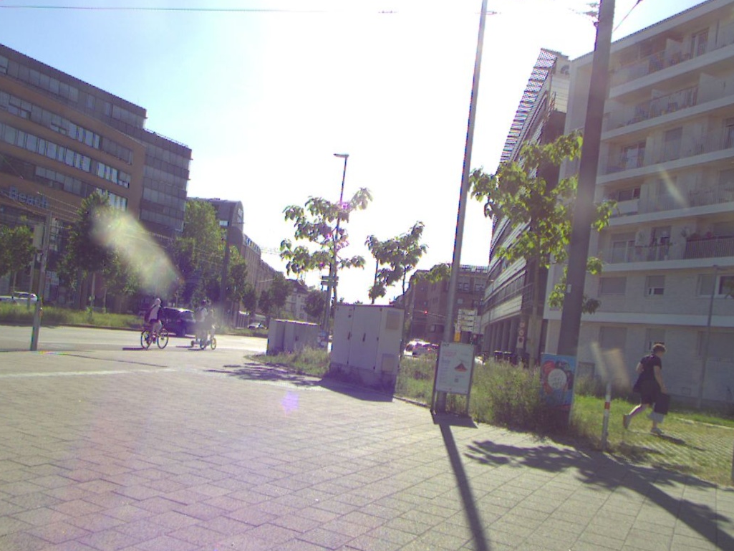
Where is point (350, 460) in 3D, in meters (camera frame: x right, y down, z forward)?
(-0.18, 1.85, 7.23)

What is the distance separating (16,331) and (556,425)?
20344mm

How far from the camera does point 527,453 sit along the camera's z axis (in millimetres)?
9255

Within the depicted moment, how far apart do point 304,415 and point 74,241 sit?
28.9m

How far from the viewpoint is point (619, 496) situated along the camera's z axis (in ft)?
23.3

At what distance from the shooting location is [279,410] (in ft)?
34.7

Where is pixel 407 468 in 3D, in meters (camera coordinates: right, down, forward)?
(0.41, 1.91, 7.22)

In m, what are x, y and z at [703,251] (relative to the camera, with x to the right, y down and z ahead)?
(17.72, -1.13, 39.88)

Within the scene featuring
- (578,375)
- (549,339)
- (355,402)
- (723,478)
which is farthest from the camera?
(549,339)

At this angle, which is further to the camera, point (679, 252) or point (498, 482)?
point (679, 252)

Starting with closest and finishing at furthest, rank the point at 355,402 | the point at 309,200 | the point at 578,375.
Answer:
the point at 578,375, the point at 355,402, the point at 309,200

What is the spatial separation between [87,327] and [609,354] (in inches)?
1246

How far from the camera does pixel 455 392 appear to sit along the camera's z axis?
42.8 ft

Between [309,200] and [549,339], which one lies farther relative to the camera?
[549,339]

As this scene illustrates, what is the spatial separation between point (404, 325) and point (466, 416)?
15.0 ft

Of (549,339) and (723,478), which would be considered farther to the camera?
(549,339)

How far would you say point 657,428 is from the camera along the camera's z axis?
47.6 ft

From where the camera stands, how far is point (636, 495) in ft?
23.9

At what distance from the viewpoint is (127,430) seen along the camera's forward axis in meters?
7.42

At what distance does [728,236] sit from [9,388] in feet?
126

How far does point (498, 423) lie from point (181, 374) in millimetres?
6894

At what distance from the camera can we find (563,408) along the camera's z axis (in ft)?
39.5

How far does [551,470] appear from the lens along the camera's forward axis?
820 centimetres
